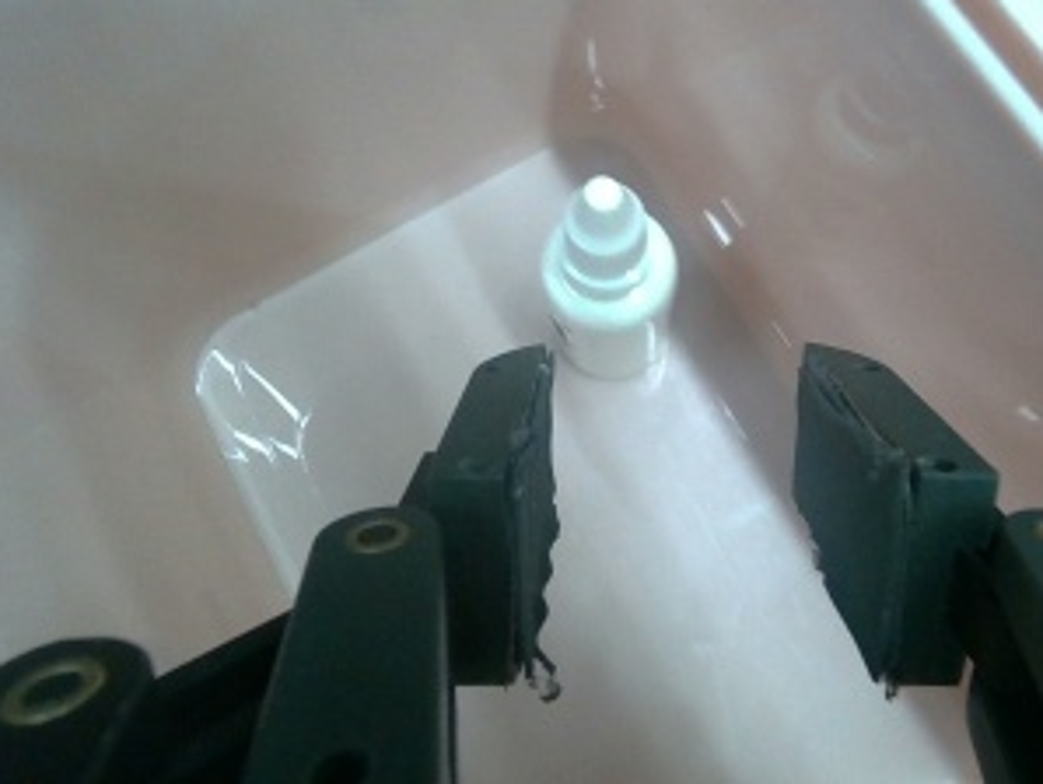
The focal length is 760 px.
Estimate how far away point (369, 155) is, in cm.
18.8
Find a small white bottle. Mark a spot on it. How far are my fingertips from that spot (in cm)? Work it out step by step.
Where the fingertips would meet: pixel (671, 407), depth ≈ 11.2 cm
Small white bottle: pixel (610, 267), depth ≈ 14.8 cm
Ahead = object depth - fingertip depth = 14.8 - 11.2 = 3.6 cm
Right of the fingertips ≈ -0.9 cm
Down from the fingertips ≈ -2.5 cm
Straight-line distance = √(ahead² + right² + down²) = √(3.6² + (-0.9)² + (-2.5)²) = 4.5 cm
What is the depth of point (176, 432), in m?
0.202
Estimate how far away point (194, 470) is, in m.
0.199
